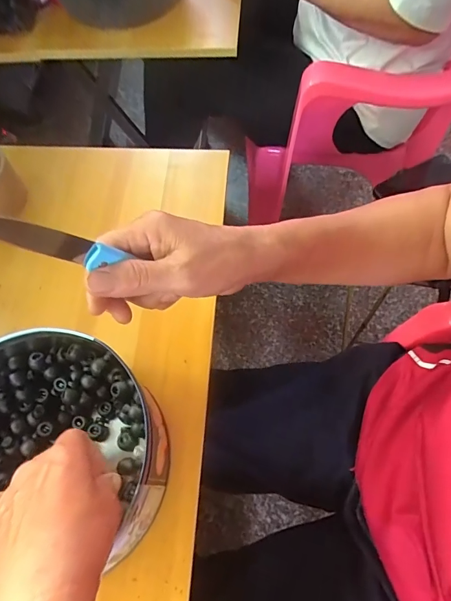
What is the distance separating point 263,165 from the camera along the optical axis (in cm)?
84.1

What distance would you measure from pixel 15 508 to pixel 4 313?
23.2 cm

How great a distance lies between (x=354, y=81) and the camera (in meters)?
0.587

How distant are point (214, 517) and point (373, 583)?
456 mm

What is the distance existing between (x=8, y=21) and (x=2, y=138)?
0.816 metres

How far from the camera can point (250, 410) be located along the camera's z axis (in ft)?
1.456

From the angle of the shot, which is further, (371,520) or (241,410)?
(241,410)

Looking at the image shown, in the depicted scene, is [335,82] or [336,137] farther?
[336,137]

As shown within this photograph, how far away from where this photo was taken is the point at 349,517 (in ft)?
1.321

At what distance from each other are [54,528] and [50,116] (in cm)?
130.8

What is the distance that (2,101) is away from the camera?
1.161 m

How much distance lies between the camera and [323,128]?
2.196 ft

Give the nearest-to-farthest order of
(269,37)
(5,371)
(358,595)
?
(5,371) → (358,595) → (269,37)

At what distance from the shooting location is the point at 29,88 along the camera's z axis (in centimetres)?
114.4

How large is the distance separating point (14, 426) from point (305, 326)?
2.410ft

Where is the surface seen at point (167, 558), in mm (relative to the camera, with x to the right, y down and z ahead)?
(-46, 208, 281)

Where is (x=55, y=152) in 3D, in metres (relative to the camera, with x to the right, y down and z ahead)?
(-0.218, -0.185, 0.485)

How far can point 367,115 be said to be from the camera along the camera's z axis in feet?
2.165

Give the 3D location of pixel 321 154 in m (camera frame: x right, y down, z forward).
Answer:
(0.183, -0.272, 0.740)

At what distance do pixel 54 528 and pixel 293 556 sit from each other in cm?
35.9

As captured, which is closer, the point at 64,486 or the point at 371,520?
the point at 64,486

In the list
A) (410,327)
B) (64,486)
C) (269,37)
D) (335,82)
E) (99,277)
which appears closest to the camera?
(64,486)

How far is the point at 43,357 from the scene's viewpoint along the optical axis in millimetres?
314
